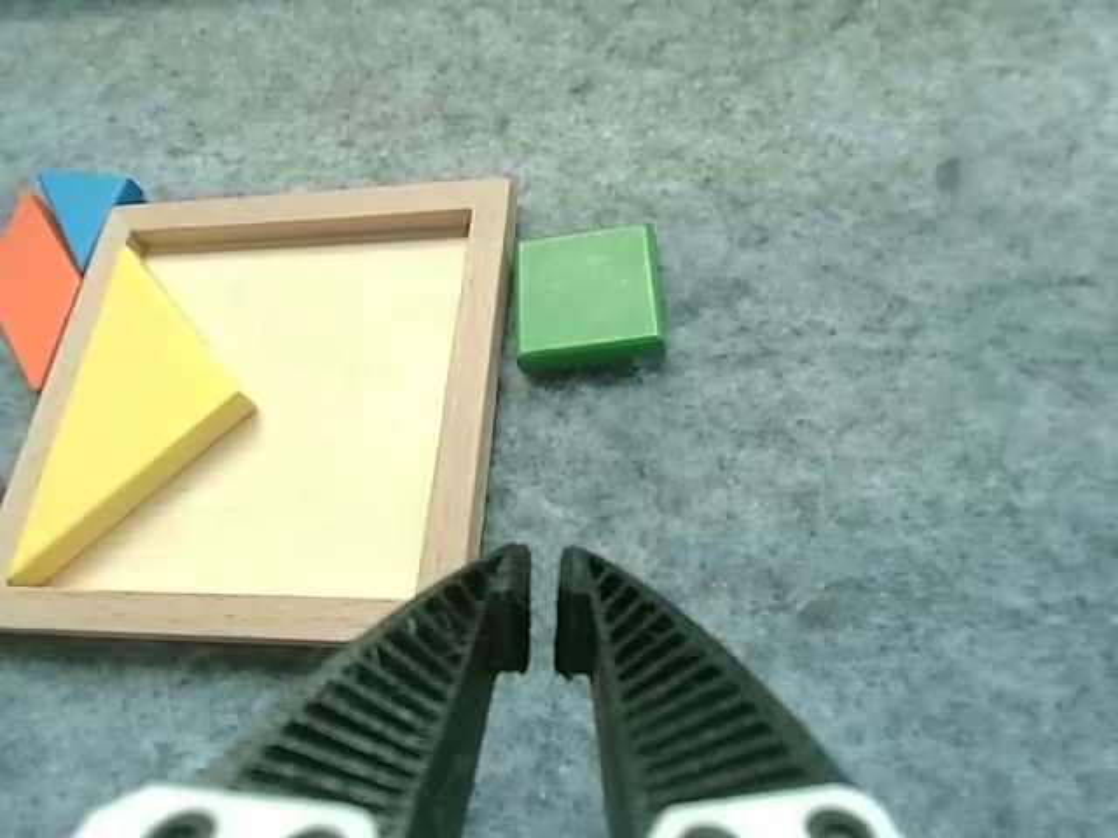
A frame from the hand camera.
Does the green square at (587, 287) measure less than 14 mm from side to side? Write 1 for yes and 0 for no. 0
